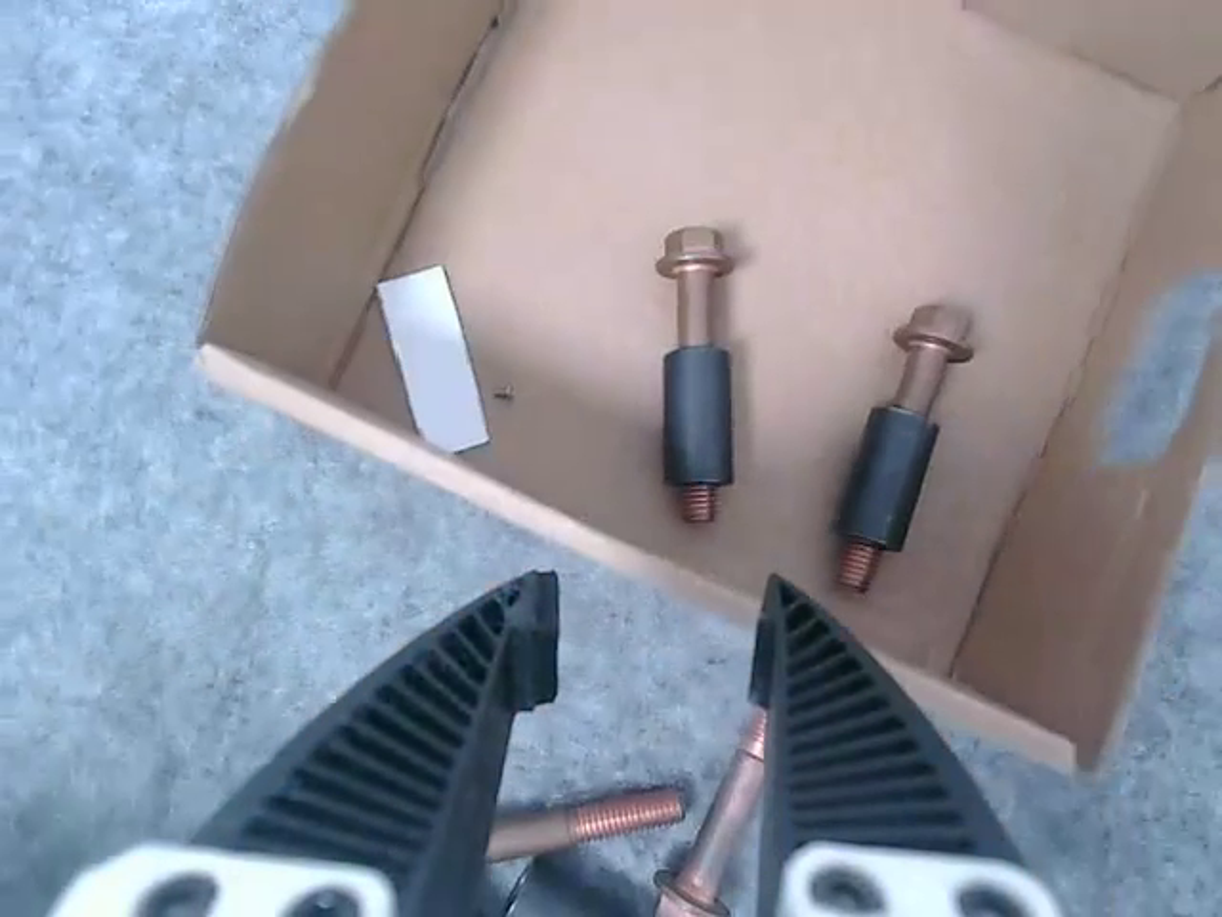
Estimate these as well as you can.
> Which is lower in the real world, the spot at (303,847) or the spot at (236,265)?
spot at (236,265)
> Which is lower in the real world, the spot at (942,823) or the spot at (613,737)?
spot at (613,737)
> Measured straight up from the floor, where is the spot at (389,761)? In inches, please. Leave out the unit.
5.3
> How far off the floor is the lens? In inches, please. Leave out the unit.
9.1
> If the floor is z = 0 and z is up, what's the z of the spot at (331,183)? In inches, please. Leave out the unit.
1.7
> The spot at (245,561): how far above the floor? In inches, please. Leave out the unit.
0.0
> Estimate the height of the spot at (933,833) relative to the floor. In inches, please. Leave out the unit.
5.8
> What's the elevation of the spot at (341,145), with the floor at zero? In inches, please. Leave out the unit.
1.8
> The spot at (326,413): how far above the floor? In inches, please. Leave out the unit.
2.7
